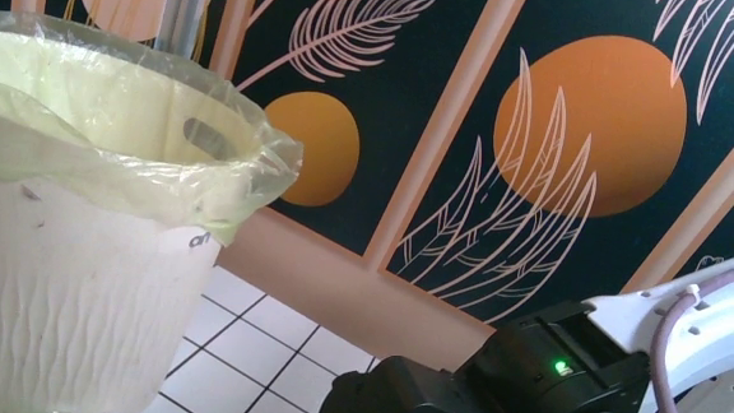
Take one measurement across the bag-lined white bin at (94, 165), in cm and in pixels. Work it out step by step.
Actual span ~ 37.4 cm
Edges: (110, 35), (110, 412)
Apparent span = 412 - 35 = 377 px
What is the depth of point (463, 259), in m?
0.766
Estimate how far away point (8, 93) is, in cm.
30.3
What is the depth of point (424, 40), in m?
0.680
